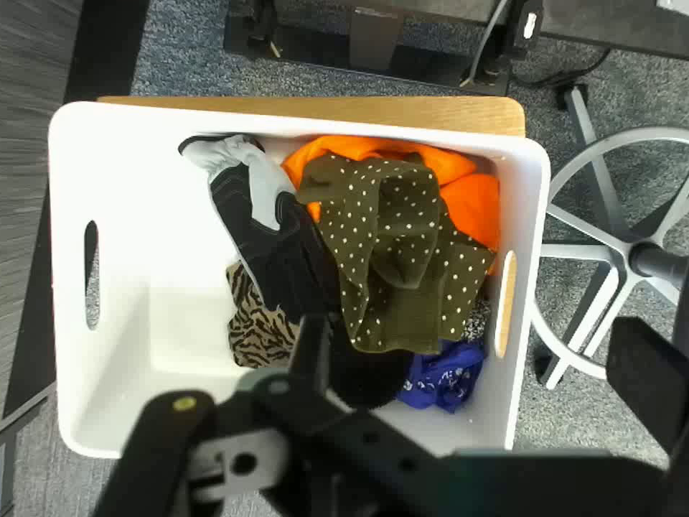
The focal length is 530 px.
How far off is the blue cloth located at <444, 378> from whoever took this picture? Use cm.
53.3 centimeters
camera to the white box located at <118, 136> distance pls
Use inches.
18.7 inches
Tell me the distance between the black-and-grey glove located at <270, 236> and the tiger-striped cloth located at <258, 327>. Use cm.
10.1 centimeters
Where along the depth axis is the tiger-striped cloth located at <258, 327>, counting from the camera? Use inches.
22.1 inches
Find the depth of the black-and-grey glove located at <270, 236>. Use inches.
20.9 inches
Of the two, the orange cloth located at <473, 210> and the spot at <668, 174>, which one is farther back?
the spot at <668, 174>
